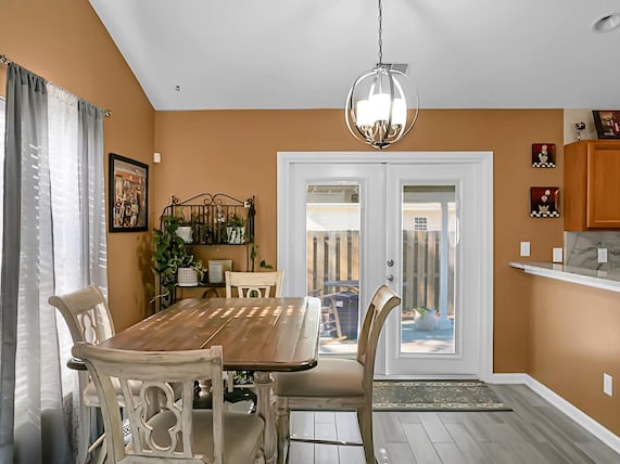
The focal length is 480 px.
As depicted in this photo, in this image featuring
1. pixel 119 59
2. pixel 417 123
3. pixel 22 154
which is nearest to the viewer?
pixel 22 154

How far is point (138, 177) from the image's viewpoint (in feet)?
12.3

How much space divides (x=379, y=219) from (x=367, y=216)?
0.35 feet

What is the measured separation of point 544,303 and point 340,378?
6.89ft

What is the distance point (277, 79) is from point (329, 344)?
89.0 inches

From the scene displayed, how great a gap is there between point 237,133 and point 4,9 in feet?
6.78

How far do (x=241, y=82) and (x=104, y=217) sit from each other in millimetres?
1503

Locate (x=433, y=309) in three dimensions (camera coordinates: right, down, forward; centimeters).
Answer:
(107, 67, 419)

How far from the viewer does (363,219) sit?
4161 mm

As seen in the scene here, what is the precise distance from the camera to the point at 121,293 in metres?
3.50

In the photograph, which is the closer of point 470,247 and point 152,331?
point 152,331

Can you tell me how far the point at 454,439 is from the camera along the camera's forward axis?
3001 millimetres

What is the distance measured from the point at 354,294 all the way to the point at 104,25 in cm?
279

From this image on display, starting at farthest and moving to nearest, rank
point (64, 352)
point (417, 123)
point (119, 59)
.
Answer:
point (417, 123) → point (119, 59) → point (64, 352)

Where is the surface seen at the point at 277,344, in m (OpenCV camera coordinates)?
(-0.14, 0.48, 2.04)

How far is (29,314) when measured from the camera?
2.23 m

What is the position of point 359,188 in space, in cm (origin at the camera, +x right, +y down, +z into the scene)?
(43, -38, 416)

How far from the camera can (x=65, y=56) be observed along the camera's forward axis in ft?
9.05

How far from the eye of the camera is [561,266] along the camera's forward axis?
147 inches

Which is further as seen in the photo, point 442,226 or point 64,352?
point 442,226

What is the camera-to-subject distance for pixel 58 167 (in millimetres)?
2592

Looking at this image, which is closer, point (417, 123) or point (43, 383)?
point (43, 383)

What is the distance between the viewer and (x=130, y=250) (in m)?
3.65
